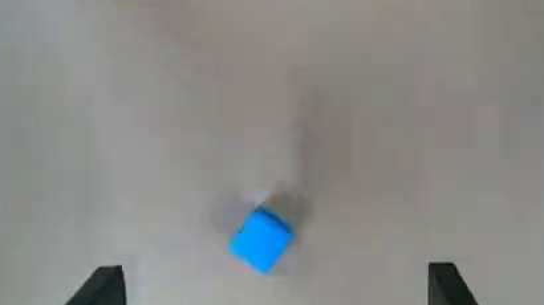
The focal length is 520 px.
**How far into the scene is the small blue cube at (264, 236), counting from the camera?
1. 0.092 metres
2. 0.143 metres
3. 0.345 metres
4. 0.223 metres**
4

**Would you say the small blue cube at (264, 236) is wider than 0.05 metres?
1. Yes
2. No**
2

